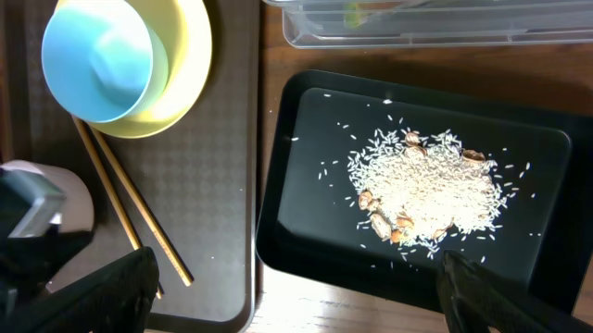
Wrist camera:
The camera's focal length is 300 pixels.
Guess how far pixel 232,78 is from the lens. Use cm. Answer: 31.1
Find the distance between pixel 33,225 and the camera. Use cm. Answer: 24.5
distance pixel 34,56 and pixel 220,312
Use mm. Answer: 367
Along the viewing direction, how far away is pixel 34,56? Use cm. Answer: 34.7
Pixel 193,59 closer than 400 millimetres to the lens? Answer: yes
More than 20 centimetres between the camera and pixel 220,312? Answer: yes
